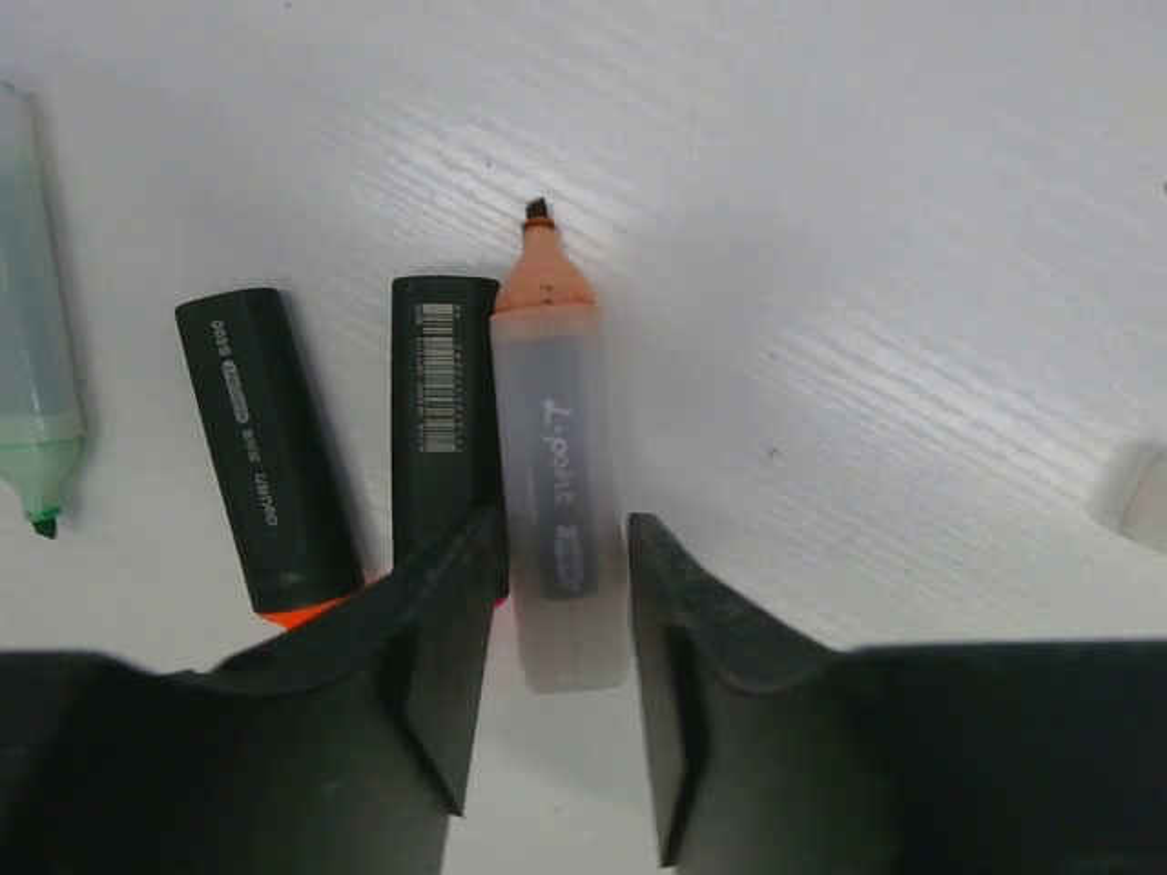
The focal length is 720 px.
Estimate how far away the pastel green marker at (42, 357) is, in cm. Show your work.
Actual span ≈ 8.7 cm
Edge pixels: (42, 166), (42, 535)
Apparent span = 535 − 166 = 369 px
Distance = focal length × actual span ÷ apparent span = 720 × 8.7 ÷ 369 = 17.0 cm
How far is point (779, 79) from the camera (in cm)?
15.0
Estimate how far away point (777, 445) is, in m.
0.167
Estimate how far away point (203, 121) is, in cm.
15.8
